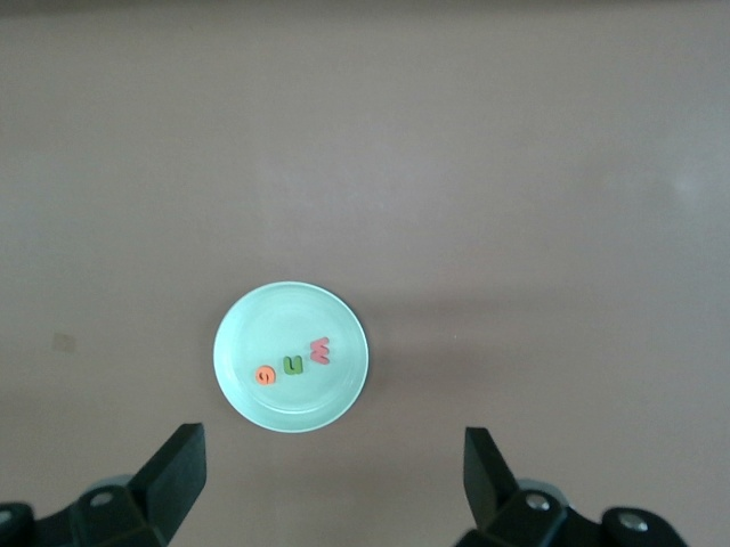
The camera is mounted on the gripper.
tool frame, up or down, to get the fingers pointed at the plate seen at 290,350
Down
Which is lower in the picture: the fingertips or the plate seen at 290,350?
The fingertips
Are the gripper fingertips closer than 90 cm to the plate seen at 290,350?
Yep
